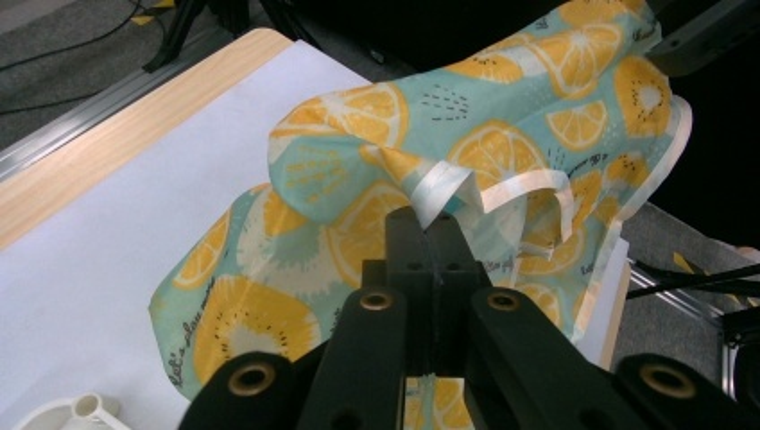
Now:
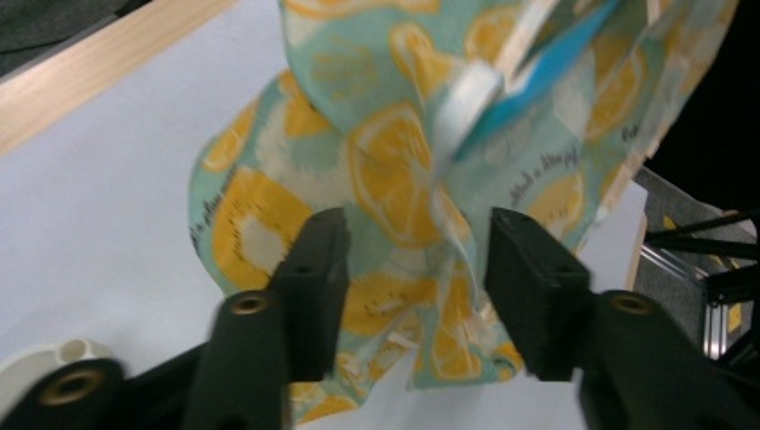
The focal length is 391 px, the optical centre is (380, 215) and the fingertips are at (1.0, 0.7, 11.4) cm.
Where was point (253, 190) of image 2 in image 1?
[237, 298]
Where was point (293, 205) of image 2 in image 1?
[281, 302]
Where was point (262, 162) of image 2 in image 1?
[245, 266]
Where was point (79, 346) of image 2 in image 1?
[92, 400]
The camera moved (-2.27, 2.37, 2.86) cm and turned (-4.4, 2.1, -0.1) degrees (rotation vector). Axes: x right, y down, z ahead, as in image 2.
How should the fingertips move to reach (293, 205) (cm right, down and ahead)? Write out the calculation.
Same point in image 1: (281, 302)
Lens distortion: small
Corrected for the turn = (281, 302) rotated by (4.4, -2.1, 0.1) degrees = (267, 271)
Disparity in y = 271 − 205 = 66 px
Pixels from centre = 271 − 215 = 56 px
Depth = (focal length × move down − pixels from centre × move ahead) ÷ disparity = (391 × 2.37 − 56 × 2.86) ÷ 66 = (926.67 − 160.16) ÷ 66 = 766.51 ÷ 66 = 11.6 cm
Right of the camera = (x − centre x) × depth ÷ focal length = (293 − 380) × 11.6 ÷ 391 = -2.6 cm
Down from the camera = (y − centre y) × depth ÷ focal length = (205 − 215) × 11.6 ÷ 391 = -0.3 cm
From the fingertips = (right, down, depth) − fingertips = (-2.6, -0.3, 11.6) − (1.0, 0.7, 11.4) = (-3.6, -1.0, 0.2) cm
Between the fingers? maybe
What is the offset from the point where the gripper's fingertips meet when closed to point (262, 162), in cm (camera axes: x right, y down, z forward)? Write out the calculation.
Same point in image 1: (245, 266)
Lens distortion: small
Corrected for the turn = (245, 266) rotated by (4.4, -2.1, 0.1) degrees = (230, 236)
Disparity in y = 236 − 162 = 74 px
Pixels from centre = 236 − 215 = 21 px
Depth = (focal length × move down − pixels from centre × move ahead) ÷ disparity = (391 × 2.37 − 21 × 2.86) ÷ 74 = (926.67 − 60.06) ÷ 74 = 866.61 ÷ 74 = 11.7 cm
Right of the camera = (x − centre x) × depth ÷ focal length = (262 − 380) × 11.7 ÷ 391 = -3.5 cm
Down from the camera = (y − centre y) × depth ÷ focal length = (162 − 215) × 11.7 ÷ 391 = -1.6 cm
From the fingertips = (right, down, depth) − fingertips = (-3.5, -1.6, 11.7) − (1.0, 0.7, 11.4) = (-4.5, -2.3, 0.3) cm
Between the fingers? no
